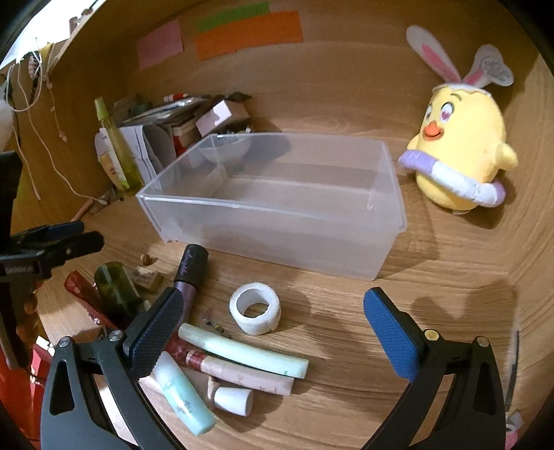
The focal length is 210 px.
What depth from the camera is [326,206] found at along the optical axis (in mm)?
263

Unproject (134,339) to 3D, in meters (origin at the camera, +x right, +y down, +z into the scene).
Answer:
(-0.052, 0.042, 0.061)

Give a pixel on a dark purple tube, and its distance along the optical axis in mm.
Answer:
[190, 273], 187 mm

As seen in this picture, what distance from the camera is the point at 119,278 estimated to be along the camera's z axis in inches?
6.64

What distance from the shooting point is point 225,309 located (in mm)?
181

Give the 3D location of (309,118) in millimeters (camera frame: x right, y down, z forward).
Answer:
(66, -197, 341)

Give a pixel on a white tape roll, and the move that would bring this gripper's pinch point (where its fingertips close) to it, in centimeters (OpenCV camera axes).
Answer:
(255, 307), offset (-1.6, 3.2, 5.1)

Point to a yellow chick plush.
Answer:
[461, 149]

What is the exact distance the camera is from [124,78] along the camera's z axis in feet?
1.16

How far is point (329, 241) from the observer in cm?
16.1

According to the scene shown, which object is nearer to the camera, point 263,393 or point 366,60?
point 263,393

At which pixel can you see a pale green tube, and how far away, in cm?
[242, 350], 13.9 cm

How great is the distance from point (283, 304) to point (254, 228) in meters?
0.07

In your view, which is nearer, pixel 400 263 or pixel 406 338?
pixel 406 338

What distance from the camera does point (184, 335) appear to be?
5.94 inches

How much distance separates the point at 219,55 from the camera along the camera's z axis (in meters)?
0.29

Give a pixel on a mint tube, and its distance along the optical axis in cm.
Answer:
[182,398], 10.0 cm

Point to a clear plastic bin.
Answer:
[277,208]

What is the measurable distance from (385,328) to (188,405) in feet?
0.42

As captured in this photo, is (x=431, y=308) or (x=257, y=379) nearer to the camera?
(x=257, y=379)

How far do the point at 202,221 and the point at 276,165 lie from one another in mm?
156

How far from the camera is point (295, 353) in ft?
0.48

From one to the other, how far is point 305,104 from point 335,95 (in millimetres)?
56
